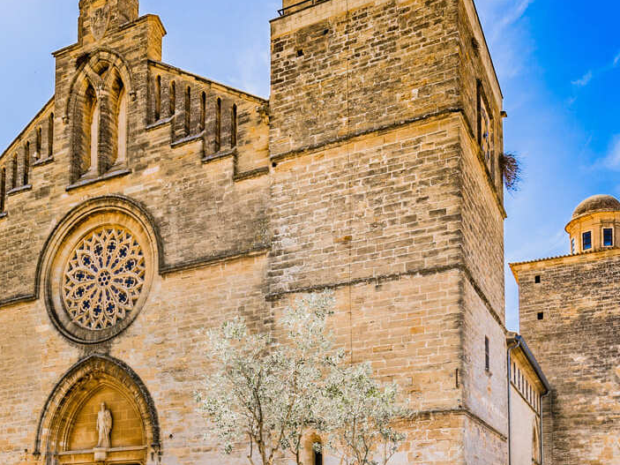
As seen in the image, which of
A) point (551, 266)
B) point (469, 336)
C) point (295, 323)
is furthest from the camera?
point (551, 266)

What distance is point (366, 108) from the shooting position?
2006 centimetres

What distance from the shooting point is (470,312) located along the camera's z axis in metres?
18.9

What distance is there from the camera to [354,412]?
45.8ft

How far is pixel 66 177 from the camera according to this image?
78.4 ft

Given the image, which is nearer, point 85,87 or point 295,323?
point 295,323

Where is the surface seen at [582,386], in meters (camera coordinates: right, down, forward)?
(9.56, 5.40, 33.58)

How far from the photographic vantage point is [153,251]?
72.3 feet

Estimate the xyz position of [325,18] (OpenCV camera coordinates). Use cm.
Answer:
(34, -475, 2117)

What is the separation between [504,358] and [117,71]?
1207 centimetres

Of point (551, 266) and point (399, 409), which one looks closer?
point (399, 409)

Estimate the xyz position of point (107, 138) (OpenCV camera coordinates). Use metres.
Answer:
(-5.19, -2.39, 23.94)

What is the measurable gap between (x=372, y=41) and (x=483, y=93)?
362 centimetres

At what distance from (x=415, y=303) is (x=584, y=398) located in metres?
17.2

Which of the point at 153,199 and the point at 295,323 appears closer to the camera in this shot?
the point at 295,323

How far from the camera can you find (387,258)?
1901 cm

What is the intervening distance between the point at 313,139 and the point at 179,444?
7203 mm

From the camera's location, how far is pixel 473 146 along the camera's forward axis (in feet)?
67.4

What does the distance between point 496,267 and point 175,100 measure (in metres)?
8.70

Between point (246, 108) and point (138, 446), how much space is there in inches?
321

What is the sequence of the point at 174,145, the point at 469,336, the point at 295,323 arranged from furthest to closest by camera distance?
the point at 174,145
the point at 469,336
the point at 295,323

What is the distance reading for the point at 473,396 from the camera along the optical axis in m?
18.5

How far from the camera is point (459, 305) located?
1810 cm
